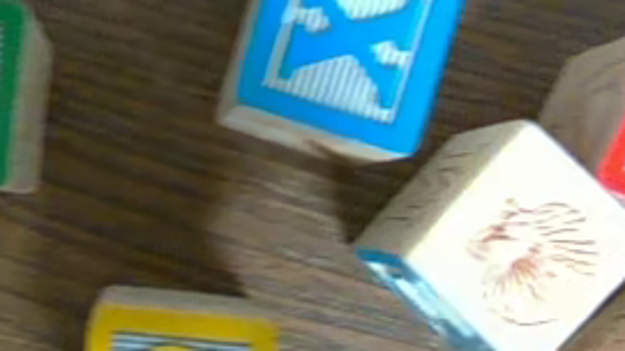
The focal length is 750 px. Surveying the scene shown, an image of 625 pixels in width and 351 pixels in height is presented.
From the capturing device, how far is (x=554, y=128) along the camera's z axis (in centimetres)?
15.6

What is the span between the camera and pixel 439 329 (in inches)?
5.96

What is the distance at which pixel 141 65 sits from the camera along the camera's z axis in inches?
5.84

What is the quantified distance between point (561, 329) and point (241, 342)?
5.1 centimetres

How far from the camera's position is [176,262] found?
148mm

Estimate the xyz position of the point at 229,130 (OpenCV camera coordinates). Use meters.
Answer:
(-0.017, -0.009, 0.152)

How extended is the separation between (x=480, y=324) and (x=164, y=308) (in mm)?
50

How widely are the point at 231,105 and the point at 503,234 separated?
4.8cm

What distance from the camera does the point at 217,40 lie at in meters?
0.15

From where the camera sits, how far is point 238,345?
0.393 feet

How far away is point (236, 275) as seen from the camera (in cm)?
15.1

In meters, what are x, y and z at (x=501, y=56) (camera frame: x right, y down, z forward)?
(0.036, -0.024, 0.165)

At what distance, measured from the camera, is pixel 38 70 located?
0.13 m

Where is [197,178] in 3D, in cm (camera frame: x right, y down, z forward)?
(-2.3, 0.1, 15.0)

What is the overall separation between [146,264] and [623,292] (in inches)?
3.78

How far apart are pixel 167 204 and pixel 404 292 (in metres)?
0.05

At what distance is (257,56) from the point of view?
12.3 cm

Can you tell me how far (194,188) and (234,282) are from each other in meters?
0.02
